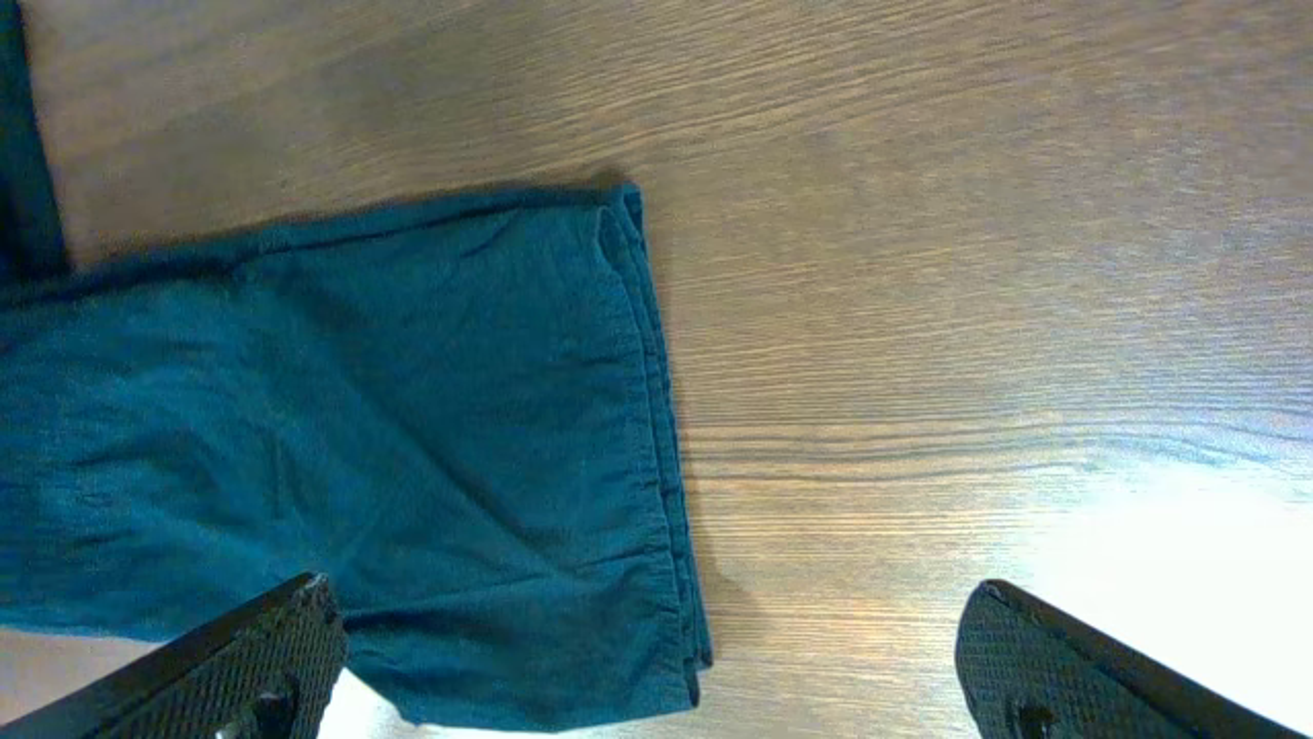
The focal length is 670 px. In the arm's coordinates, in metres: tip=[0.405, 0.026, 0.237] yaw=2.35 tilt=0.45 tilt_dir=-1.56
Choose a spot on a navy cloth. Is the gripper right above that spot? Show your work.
Navy cloth: pixel (349, 397)
Spot straight below the gripper: (818, 383)
Gap right in the picture ≈ -0.283 m
Gap up in the picture ≈ -0.024 m
Picture right, in the arm's axes = (cos(yaw), sin(yaw)) = (cos(2.35), sin(2.35)) = (-0.703, 0.711)
Picture up, in the arm's axes = (-sin(yaw), cos(yaw)) = (-0.711, -0.703)
Move = gap right * picture right + gap up * picture up = -0.283 * (-0.703, 0.711) + (-0.024) * (-0.711, -0.703) = (0.216, -0.184) m
Goal = tip + move = (0.405, 0.026) + (0.216, -0.184) = (0.621, -0.158) m
Length of the move = sqrt(0.216^2 + (-0.184)^2) = 0.284 m
Lined up (within 0.02 m)? 0.284 >= 0.02, so no
